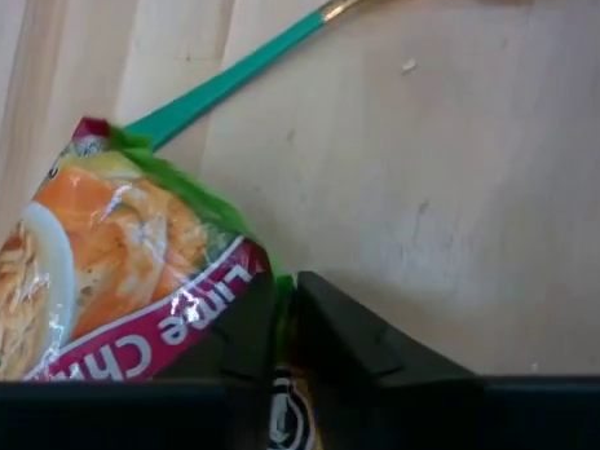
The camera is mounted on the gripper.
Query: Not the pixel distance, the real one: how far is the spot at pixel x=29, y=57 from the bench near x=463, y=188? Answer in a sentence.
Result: Going straight from the spot at pixel x=29, y=57 to the bench near x=463, y=188 covers 19.5 cm.
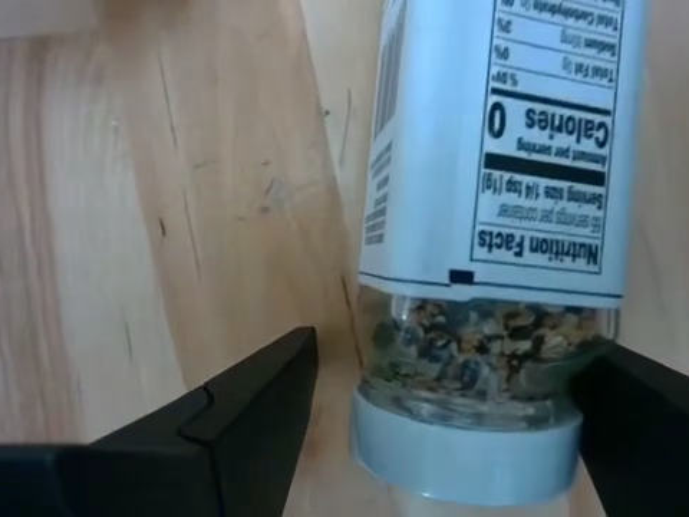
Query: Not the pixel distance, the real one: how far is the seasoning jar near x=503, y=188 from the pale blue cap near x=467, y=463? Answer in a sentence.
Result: Going straight from the seasoning jar near x=503, y=188 to the pale blue cap near x=467, y=463 covers 4.3 cm.
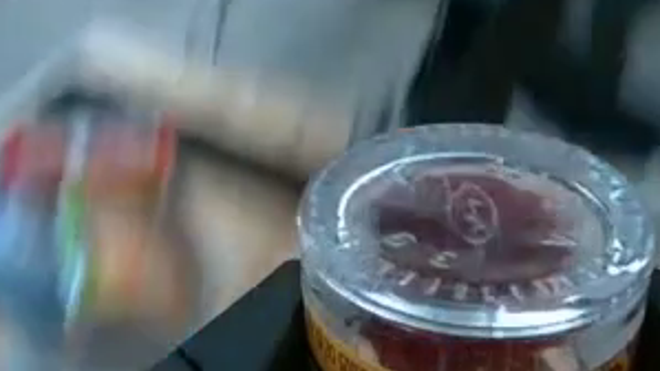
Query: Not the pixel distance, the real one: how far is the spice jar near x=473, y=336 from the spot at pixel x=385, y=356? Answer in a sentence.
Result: Going straight from the spice jar near x=473, y=336 to the spot at pixel x=385, y=356 covers 1.0 cm.
